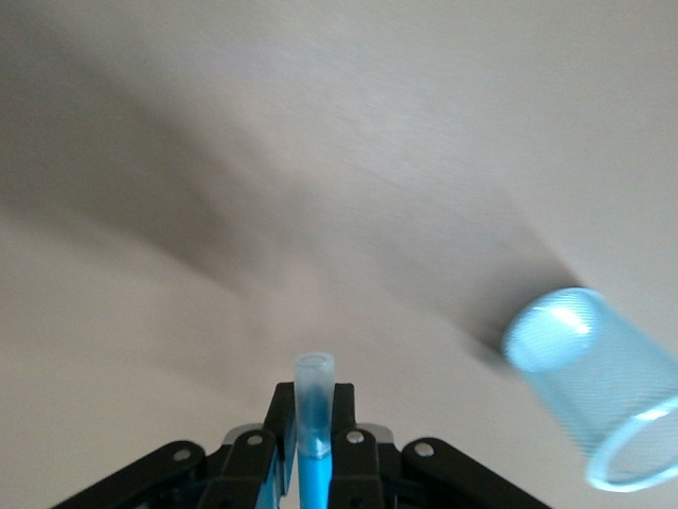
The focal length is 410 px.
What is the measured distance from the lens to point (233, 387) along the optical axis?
0.27 meters

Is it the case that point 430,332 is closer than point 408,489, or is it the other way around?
point 408,489

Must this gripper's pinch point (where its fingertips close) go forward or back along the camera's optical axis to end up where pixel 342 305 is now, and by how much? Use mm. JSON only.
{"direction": "forward", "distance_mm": 89}

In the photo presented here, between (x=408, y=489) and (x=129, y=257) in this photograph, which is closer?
(x=408, y=489)

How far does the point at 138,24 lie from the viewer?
161mm

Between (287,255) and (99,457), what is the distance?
20.1 cm

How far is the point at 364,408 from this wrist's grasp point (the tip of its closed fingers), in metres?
0.15

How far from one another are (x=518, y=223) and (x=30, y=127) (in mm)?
252

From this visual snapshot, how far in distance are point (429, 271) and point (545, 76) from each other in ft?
0.40

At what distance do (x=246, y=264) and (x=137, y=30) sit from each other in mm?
117

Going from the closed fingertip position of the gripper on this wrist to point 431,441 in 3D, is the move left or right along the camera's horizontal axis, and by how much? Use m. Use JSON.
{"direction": "right", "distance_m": 0.035}

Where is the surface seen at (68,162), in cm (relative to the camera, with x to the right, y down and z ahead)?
(-12.1, -4.1, 18.0)

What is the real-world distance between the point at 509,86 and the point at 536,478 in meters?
0.40

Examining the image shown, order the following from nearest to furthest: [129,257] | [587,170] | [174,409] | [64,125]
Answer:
[64,125] < [129,257] < [587,170] < [174,409]

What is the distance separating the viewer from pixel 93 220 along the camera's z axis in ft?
0.64

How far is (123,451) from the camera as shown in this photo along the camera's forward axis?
0.28 m

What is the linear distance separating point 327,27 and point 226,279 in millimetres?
136

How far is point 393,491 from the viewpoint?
106 millimetres

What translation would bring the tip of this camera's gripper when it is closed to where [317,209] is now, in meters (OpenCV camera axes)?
(-0.002, -0.084, 0.053)

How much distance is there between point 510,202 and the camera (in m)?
0.24

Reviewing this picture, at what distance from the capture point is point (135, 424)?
0.883 ft

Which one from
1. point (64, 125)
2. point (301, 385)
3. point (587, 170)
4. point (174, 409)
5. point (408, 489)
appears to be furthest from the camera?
point (174, 409)

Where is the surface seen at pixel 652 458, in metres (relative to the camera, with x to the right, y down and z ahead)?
(0.200, 0.130, 0.262)

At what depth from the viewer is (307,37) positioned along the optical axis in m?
0.17

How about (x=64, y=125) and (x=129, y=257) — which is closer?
(x=64, y=125)

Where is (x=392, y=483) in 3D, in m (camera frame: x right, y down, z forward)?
(0.013, 0.059, 0.106)

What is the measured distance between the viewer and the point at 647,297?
1.004ft
